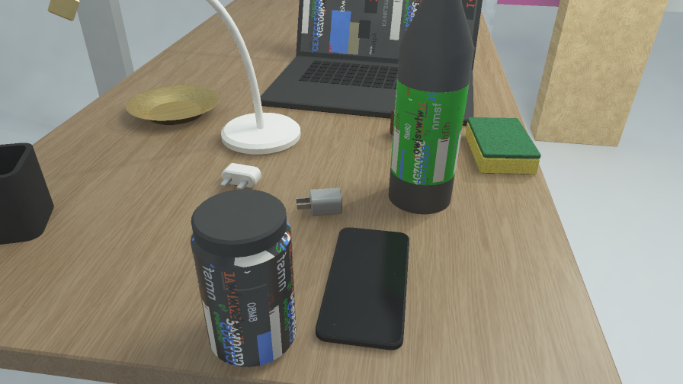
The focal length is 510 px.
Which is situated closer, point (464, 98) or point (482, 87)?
point (464, 98)

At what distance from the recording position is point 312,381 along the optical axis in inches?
15.78

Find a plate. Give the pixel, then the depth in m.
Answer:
(173, 104), 0.841 m

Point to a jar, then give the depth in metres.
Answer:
(245, 276), 0.353 metres

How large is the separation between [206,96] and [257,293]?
0.56 meters

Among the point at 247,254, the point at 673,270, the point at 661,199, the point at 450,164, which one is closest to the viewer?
the point at 247,254

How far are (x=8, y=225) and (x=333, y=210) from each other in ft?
1.12

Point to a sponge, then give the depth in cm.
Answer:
[501,146], 67.3 cm

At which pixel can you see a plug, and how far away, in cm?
(241, 176), 62.8 cm

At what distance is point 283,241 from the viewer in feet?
1.21

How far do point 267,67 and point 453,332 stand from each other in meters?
0.72

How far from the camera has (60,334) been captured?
0.44 metres

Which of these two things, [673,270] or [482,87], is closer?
[482,87]

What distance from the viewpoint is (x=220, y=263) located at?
0.35 metres

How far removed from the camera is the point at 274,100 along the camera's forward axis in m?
0.84

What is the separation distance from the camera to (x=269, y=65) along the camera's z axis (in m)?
1.02

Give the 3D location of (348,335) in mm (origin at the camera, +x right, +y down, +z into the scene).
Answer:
(6, 121, 429)

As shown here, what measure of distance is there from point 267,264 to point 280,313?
55mm

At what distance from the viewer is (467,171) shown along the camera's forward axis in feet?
2.22

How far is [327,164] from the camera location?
687 millimetres

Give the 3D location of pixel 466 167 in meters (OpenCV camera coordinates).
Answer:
(0.169, -0.033, 0.687)
